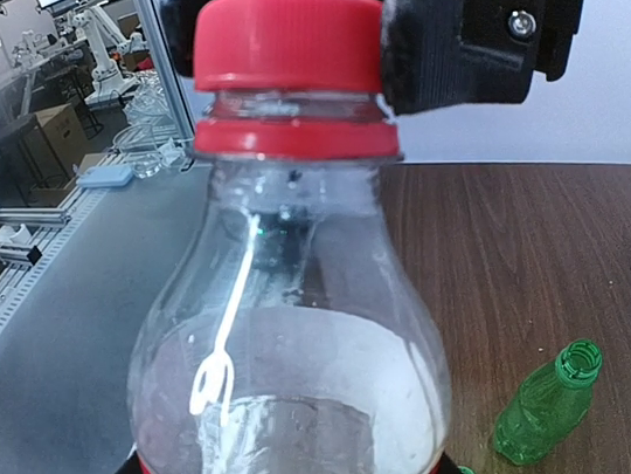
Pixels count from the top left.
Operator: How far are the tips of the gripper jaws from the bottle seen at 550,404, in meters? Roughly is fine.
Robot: 0.23 meters
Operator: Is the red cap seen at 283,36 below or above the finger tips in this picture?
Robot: above
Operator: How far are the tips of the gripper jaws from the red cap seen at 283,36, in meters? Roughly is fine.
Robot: 0.09 meters
